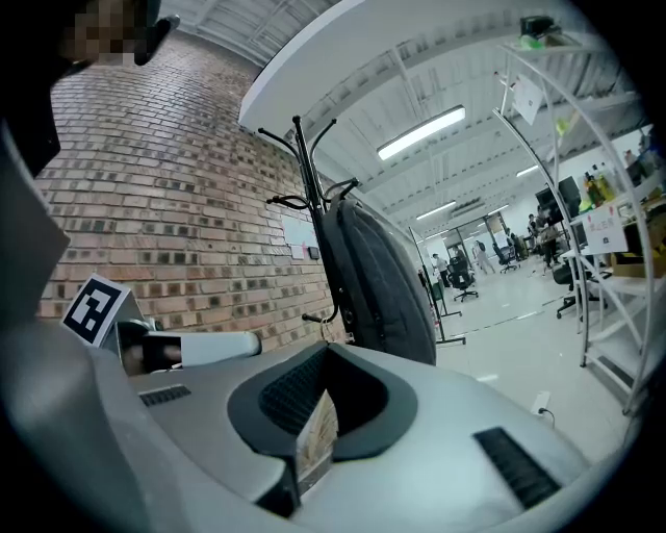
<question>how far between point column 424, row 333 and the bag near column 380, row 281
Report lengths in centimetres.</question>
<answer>Approx. 11.7 centimetres</answer>
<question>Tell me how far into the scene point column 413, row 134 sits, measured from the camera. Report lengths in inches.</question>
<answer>Approx. 51.5 inches</answer>
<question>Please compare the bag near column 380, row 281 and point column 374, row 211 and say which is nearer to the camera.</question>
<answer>The bag near column 380, row 281</answer>
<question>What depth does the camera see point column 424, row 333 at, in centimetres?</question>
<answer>Approx. 22.5 centimetres</answer>
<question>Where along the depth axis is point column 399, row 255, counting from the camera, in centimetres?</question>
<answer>Approx. 26.7 centimetres</answer>
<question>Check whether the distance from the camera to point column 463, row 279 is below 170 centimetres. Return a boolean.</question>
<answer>False</answer>
